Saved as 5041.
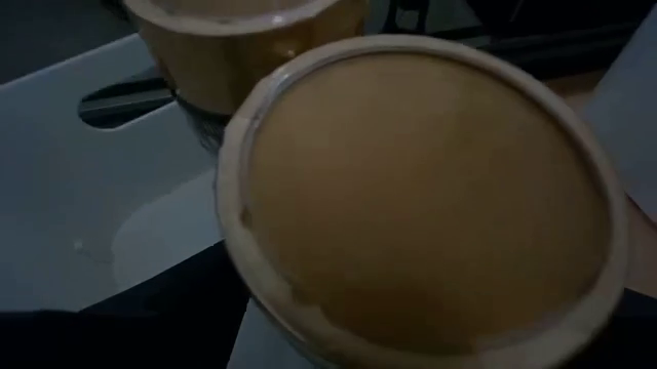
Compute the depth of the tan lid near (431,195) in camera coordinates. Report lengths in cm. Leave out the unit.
6.9
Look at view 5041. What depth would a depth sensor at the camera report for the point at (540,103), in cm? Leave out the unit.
7.6
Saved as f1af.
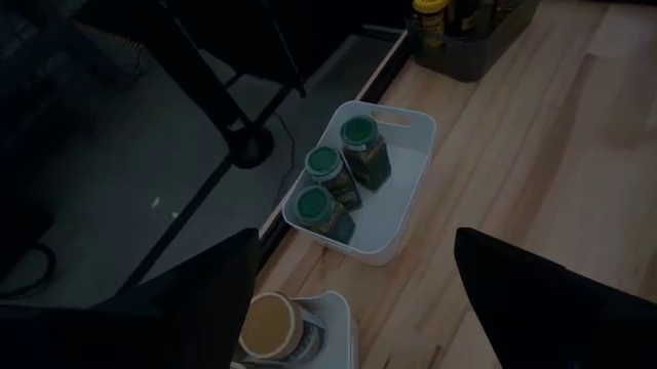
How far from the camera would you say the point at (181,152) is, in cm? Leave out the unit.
186.7
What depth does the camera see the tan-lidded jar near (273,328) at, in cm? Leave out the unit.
30.1
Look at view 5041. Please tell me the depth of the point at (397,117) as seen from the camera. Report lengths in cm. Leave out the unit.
7.5
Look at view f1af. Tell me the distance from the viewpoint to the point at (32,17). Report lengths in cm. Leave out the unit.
204.7
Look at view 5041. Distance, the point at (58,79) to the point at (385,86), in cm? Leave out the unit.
15.1
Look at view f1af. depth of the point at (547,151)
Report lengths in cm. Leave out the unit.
43.3
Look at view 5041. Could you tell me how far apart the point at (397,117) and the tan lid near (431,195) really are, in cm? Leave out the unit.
2.0
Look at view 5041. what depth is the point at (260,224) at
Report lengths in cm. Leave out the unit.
6.1
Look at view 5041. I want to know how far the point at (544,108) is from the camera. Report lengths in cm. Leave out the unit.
7.5
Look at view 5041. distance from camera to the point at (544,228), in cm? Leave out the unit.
6.6
